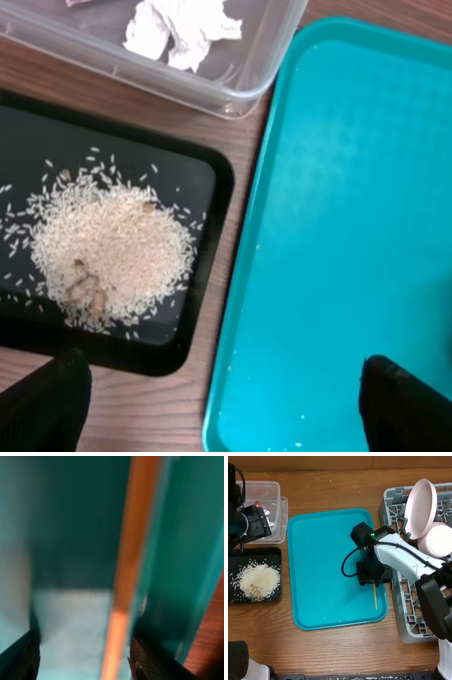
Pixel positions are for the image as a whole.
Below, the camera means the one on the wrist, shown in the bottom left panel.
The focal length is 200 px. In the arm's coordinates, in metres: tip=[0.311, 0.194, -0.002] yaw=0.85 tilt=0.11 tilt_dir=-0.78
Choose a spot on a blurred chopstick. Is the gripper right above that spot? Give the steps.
Blurred chopstick: pixel (129, 562)
Going straight down, the gripper lands at: (83, 635)
Gap right in the image ~ 0.017 m
Gap up in the image ~ 0.041 m
Image right, in the arm's axes = (cos(yaw), sin(yaw)) = (cos(0.85), sin(0.85)) = (0.660, 0.751)
Image up, in the arm's axes = (-sin(yaw), cos(yaw)) = (-0.751, 0.660)
Move = gap right * image right + gap up * image up = 0.017 * (0.660, 0.751) + 0.041 * (-0.751, 0.660) = (-0.020, 0.040) m
Target = tip + move = (0.311, 0.194) + (-0.020, 0.040) = (0.291, 0.234) m
Distance to move = sqrt((-0.020)**2 + 0.040**2) = 0.045 m
Lined up (within 0.02 m)? 0.045 >= 0.02, so no
